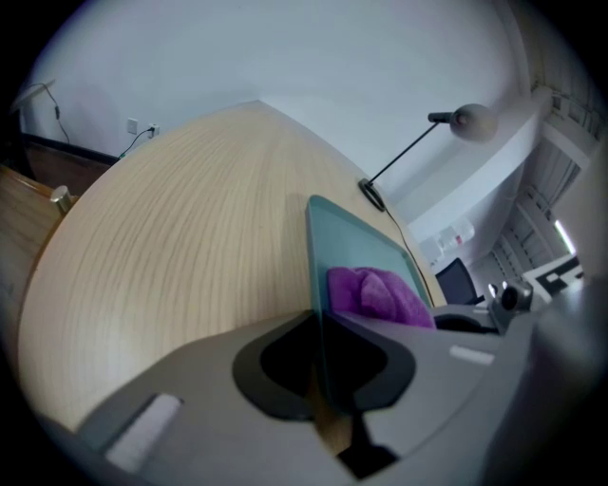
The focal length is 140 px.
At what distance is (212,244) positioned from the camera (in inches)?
3.12

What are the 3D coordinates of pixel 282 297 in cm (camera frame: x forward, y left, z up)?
(9.3, 1.7, -3.7)

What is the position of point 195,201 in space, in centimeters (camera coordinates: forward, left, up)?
(8.4, 7.9, 2.9)

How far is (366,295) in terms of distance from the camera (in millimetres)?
111

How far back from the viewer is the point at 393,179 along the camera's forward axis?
2.816 ft

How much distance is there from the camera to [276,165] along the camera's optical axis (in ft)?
0.614

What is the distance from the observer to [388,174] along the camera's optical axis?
82.5 centimetres

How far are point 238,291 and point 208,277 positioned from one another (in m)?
0.019

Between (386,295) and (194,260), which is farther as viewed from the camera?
(386,295)

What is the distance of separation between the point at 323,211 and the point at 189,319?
192mm

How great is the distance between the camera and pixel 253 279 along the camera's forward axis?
0.282 ft

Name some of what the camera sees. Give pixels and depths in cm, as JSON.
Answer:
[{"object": "cloth", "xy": [375, 291], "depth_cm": 11.1}]

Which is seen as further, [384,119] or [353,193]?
[384,119]

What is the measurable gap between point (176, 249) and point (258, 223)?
0.207ft

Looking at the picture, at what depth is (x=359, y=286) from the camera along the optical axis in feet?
0.396

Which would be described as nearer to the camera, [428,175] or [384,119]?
[384,119]

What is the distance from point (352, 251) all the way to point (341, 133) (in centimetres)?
73.0

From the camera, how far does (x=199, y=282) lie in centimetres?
6.4
